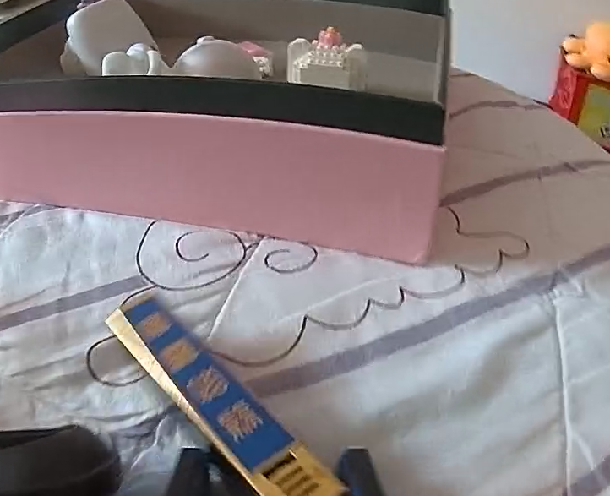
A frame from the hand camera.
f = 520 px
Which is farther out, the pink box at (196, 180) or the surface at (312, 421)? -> The pink box at (196, 180).
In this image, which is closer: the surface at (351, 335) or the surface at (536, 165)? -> The surface at (351, 335).
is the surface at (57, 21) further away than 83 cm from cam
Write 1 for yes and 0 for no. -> 0
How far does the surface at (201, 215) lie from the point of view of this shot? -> 19.4 cm.
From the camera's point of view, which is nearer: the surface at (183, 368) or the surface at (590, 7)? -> The surface at (183, 368).
